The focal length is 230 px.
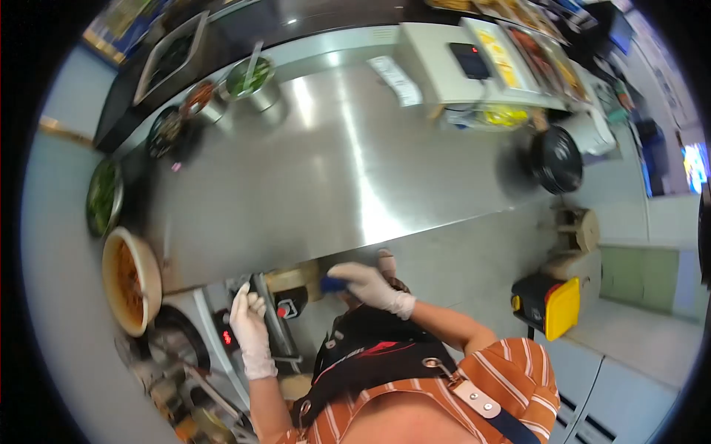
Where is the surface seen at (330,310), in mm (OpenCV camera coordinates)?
(-231, 448, 1267)

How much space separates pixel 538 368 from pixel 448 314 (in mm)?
248

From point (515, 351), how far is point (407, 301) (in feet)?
0.817

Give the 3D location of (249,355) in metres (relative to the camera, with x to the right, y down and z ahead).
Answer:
(-0.218, 0.220, 0.325)

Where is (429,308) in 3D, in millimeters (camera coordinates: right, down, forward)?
(125, 157, 448)

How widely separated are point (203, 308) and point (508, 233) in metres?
1.653

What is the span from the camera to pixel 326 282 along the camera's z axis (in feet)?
1.594

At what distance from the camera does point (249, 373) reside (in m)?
0.316

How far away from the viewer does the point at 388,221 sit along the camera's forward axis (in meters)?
1.398

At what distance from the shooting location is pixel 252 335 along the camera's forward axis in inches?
13.52

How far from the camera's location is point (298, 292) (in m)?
1.091

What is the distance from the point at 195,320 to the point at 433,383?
2.241 feet

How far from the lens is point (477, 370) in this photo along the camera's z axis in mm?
215

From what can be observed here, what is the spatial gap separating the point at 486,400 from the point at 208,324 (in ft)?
2.344

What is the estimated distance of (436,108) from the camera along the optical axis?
508mm

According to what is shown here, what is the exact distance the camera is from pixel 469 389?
7.75 inches

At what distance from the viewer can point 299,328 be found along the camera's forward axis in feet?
4.294
